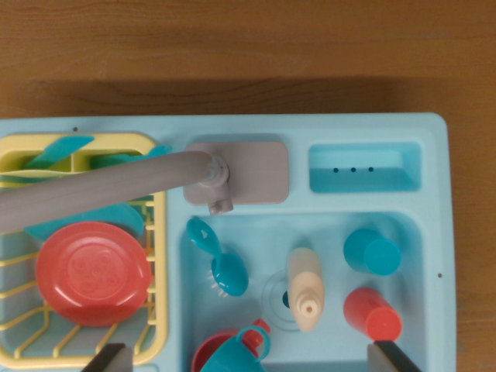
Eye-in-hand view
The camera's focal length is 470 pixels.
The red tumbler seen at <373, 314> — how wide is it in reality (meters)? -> ~0.034 meters
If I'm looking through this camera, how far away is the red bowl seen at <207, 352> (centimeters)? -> ~39.8 centimeters
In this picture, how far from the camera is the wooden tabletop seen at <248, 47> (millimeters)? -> ~486 millimeters
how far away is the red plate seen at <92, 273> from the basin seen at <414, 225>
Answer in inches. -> ~11.1 inches
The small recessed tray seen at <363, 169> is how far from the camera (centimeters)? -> ~43.0 centimeters
